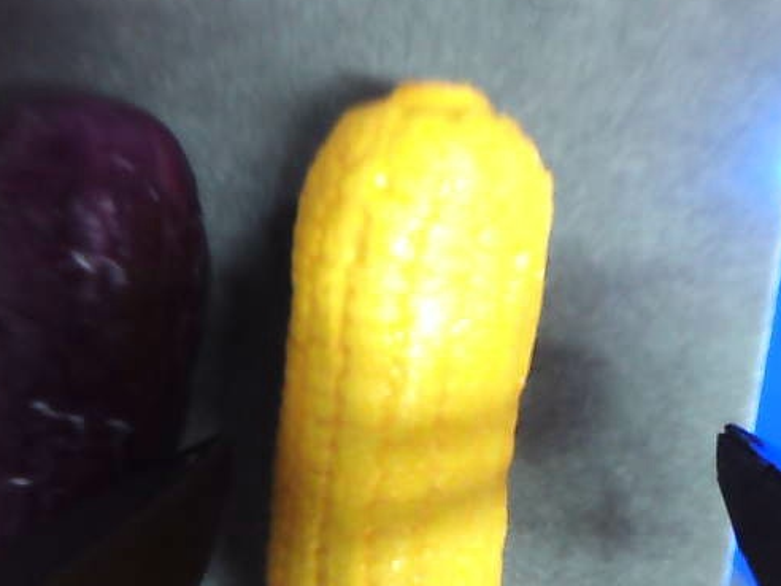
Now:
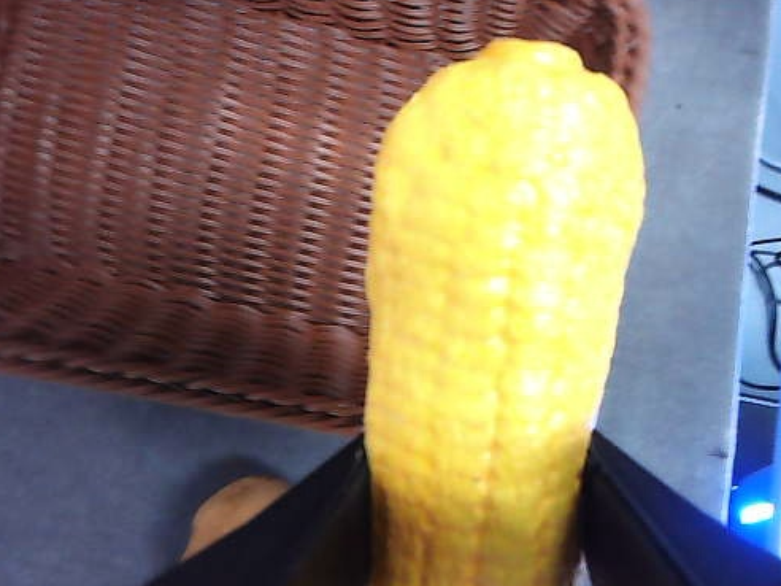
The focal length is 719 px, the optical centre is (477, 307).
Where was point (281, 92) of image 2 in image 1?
out of view
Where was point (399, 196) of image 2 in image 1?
moved
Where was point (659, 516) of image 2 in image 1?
on the gripper
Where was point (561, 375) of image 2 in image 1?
moved
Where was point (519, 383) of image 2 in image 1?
moved
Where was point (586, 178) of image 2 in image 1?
moved
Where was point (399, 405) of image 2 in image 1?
moved
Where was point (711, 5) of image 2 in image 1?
out of view
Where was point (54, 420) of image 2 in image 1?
out of view
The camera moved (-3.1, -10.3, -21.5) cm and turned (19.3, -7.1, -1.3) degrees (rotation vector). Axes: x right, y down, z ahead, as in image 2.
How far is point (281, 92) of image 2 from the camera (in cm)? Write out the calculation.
Match in image 1: out of view, so can't triangulate
Depth ≈ 36.6 cm
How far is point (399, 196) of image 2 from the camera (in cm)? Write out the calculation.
Match in image 1: it moved, so can't triangulate
Depth ≈ 10.1 cm
